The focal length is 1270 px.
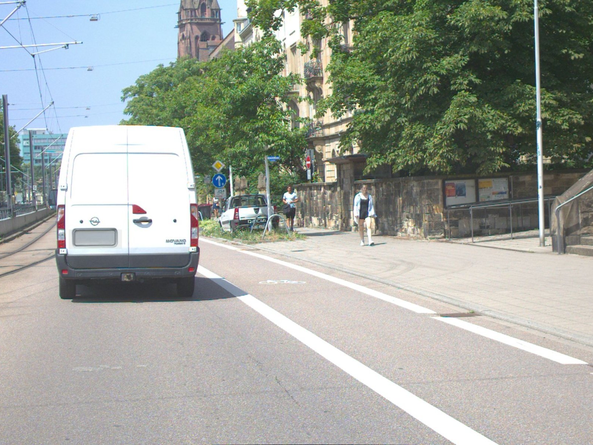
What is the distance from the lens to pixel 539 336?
13281 mm

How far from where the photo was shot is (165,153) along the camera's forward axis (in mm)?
17545

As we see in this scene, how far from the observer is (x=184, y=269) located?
1750cm

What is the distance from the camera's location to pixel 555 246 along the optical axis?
2652 centimetres

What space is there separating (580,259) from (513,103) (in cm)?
1112

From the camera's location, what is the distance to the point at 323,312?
1587 centimetres

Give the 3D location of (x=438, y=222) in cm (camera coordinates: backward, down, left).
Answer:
(-3439, 0, -385)

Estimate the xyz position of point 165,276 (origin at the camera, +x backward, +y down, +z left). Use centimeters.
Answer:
(-1838, 78, 189)

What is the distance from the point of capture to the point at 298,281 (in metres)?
20.7

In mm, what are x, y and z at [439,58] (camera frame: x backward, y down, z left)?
(-32932, -4221, -3705)

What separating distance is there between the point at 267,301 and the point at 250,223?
25884 mm

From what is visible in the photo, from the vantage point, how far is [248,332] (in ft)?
45.0

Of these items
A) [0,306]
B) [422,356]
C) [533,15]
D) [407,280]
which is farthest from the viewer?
[533,15]

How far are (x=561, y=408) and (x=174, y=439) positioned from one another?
279 centimetres

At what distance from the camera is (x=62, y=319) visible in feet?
49.4

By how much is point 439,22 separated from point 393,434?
26.9m

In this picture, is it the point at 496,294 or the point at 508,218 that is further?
the point at 508,218

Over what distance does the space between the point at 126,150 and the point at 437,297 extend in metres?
4.78

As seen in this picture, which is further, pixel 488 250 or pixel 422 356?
pixel 488 250

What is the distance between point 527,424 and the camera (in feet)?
27.2

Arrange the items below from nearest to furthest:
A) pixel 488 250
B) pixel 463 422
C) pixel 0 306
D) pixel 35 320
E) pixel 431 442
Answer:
pixel 431 442, pixel 463 422, pixel 35 320, pixel 0 306, pixel 488 250

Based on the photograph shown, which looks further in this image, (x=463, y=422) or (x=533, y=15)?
(x=533, y=15)

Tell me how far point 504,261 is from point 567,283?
4.61 m
